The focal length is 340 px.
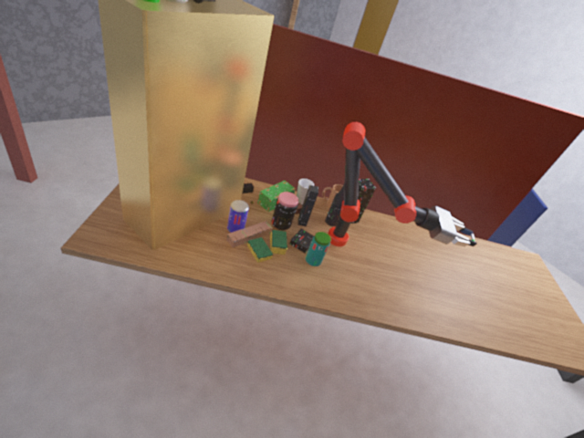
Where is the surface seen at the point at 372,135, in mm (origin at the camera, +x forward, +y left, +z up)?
(1763, -424, 438)

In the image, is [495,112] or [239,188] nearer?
[239,188]

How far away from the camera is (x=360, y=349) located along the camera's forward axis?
6.261 ft

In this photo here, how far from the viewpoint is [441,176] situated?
1875mm

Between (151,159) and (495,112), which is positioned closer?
(151,159)

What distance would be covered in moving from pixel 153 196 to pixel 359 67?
1.11m

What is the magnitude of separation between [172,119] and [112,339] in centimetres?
124.9

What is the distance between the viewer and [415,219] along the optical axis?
46.30 inches

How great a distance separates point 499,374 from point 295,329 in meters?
1.26

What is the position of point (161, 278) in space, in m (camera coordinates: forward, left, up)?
(1.942, 0.756, -0.345)

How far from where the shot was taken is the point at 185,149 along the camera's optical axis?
986 millimetres

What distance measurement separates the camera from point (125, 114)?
2.948ft

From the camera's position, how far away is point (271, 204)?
1.42m

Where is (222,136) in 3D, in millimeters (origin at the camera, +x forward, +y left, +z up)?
(1071, 222, 263)

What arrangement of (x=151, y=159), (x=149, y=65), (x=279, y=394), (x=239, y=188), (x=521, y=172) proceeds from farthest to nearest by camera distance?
(x=521, y=172), (x=279, y=394), (x=239, y=188), (x=151, y=159), (x=149, y=65)

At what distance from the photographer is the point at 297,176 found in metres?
1.97

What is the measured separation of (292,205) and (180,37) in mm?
685

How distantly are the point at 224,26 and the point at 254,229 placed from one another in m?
0.69

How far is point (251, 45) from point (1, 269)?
1786mm

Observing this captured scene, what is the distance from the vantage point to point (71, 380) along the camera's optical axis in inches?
57.40

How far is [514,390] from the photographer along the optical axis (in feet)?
6.41

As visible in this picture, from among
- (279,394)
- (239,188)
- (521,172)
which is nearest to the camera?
(239,188)
